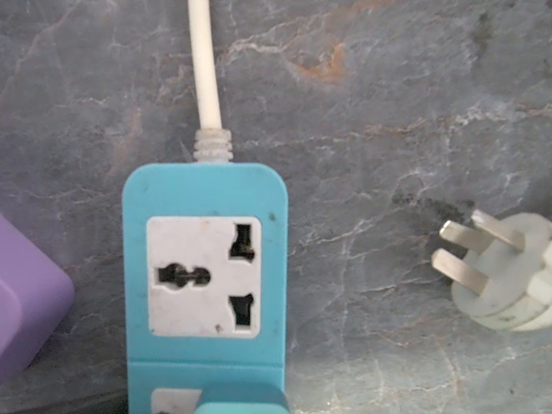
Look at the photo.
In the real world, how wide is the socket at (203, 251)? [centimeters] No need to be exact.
3 centimeters.
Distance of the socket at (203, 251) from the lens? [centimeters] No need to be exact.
10 centimeters.
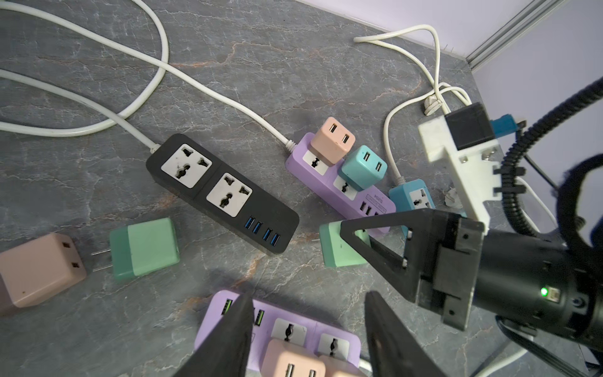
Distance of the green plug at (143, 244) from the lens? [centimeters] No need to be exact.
19 centimeters.
